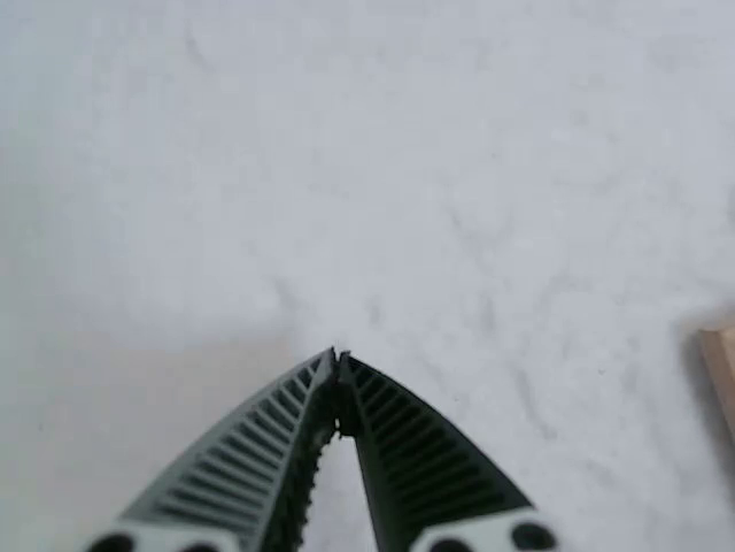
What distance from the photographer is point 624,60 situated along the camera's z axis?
0.439ft

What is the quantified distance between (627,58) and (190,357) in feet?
0.448

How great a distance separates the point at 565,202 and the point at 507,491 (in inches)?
3.13

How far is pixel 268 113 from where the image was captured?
5.30 inches

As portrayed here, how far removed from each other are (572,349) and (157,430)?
10.9cm

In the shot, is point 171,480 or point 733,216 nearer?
point 171,480

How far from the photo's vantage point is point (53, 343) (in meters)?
0.136

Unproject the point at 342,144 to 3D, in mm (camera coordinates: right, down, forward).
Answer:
(-6, -35, 134)

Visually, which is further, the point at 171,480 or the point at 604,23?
the point at 604,23

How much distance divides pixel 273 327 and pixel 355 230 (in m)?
0.033

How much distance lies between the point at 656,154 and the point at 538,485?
9.1 cm

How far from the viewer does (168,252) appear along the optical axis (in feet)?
0.443

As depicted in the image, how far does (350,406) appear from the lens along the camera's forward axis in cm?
10.7

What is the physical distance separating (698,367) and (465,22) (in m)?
0.107

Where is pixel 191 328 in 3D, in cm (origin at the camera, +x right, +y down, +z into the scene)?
(-4.6, 1.3, 13.5)

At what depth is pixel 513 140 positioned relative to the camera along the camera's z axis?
13.4 centimetres

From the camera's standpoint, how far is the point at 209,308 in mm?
135

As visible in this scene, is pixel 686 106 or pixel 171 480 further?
pixel 686 106

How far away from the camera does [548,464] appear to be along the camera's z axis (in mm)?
135

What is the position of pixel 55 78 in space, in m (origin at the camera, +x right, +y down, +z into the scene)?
(-0.081, -0.052, 0.135)

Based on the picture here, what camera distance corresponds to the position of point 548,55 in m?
0.134
